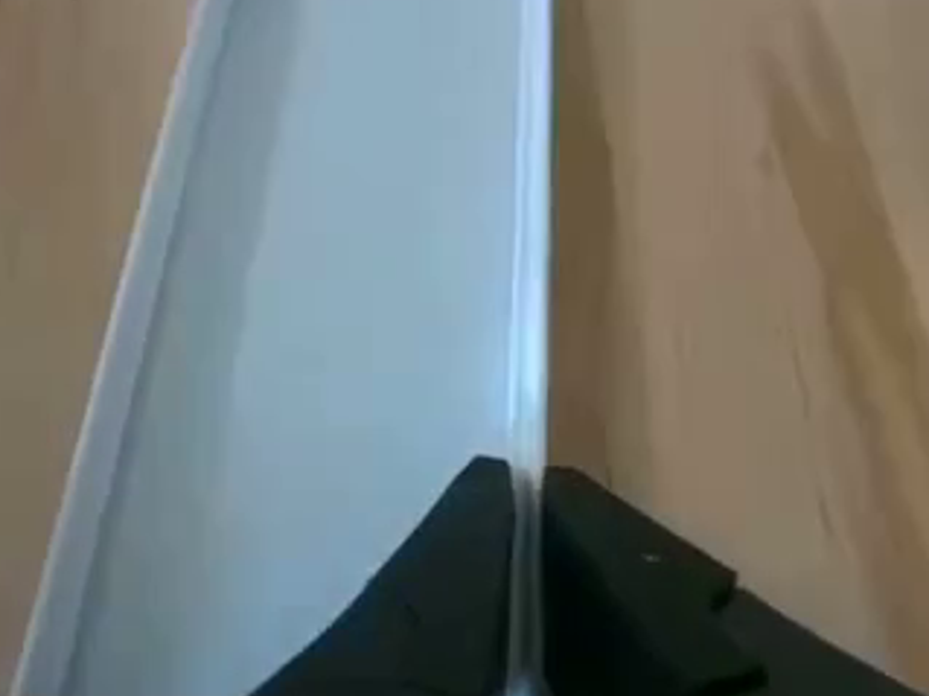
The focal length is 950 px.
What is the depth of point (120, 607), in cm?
9.9
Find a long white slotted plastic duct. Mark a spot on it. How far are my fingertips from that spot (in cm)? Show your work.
Where the fingertips would meet: pixel (513, 511), depth ~ 11.0 cm
Long white slotted plastic duct: pixel (324, 350), depth ~ 11.6 cm
Forward = object depth - fingertip depth = 11.6 - 11.0 = 0.6 cm
Right of the fingertips ~ -2.3 cm
Down from the fingertips ~ -1.9 cm
Straight-line distance = sqrt(forward**2 + right**2 + down**2) = sqrt(0.6**2 + (-2.3)**2 + (-1.9)**2) = 3.0 cm
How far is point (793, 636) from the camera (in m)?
0.066
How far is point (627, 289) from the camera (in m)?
0.123
